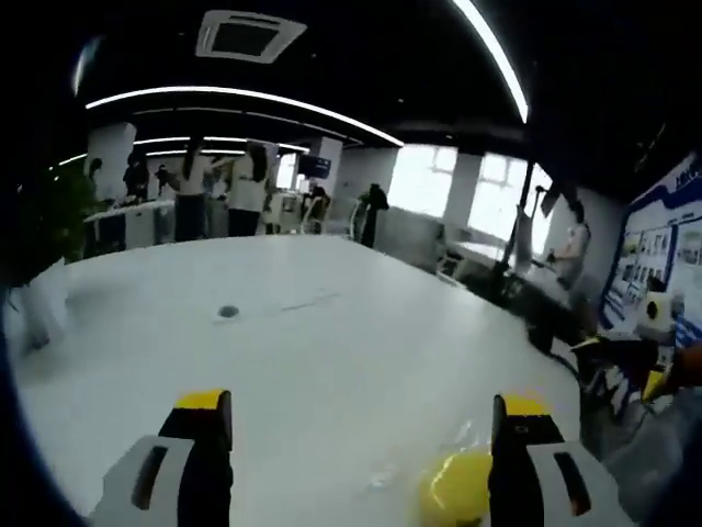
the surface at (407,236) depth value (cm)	146
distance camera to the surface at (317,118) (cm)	415
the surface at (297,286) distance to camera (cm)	53
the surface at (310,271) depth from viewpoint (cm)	63
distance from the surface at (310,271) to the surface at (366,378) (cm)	39
